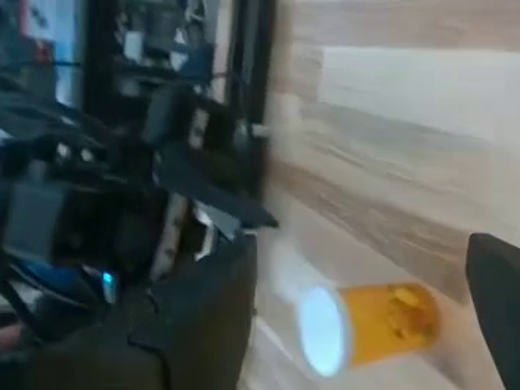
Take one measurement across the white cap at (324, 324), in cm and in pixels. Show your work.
True size ≈ 4.3 cm
Endpoints: (318, 288), (332, 374)
Apparent size = sqrt((332 - 318)^2 + (374 - 288)^2) = 87 px
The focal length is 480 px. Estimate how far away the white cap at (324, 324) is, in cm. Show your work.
Depth = focal length * true size / apparent size = 480 * 4.3 / 87 = 23.7 cm
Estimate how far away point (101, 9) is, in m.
0.896
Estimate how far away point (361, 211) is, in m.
0.337
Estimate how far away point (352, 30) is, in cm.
35.0
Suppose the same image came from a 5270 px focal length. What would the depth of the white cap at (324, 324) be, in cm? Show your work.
Depth = focal length * true size / apparent size = 5270 * 4.3 / 87 = 260.5 cm
